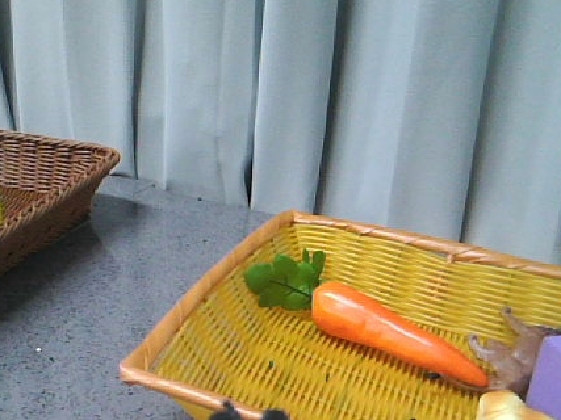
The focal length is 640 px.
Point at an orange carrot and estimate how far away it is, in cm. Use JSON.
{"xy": [344, 311], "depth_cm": 49.6}
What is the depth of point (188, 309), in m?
0.436
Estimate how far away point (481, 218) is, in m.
0.691
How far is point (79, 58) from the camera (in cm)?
77.4
